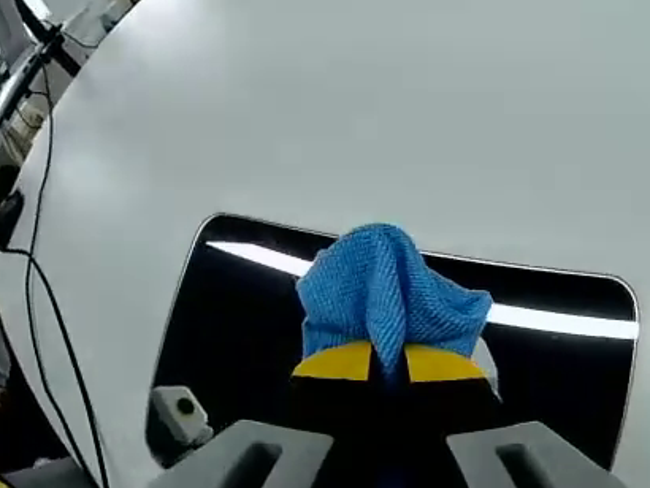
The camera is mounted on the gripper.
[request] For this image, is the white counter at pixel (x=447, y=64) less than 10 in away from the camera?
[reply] Yep.
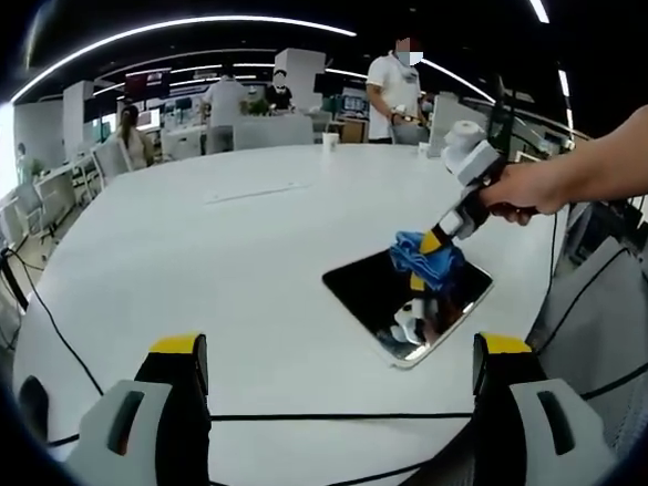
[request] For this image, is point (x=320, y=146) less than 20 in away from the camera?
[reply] Nope.
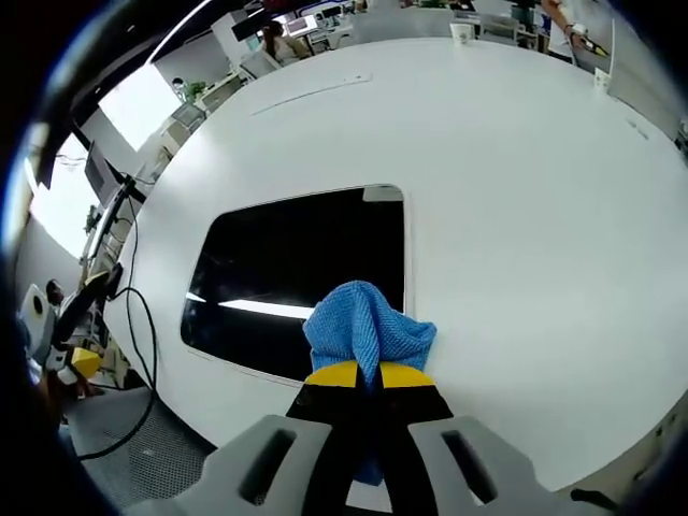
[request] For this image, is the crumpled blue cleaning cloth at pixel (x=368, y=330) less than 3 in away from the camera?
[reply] Nope.
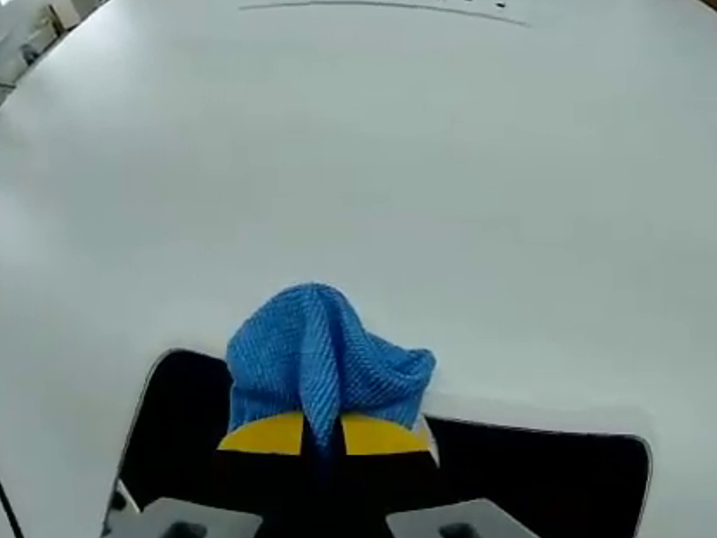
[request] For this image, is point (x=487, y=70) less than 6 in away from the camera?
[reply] Nope.
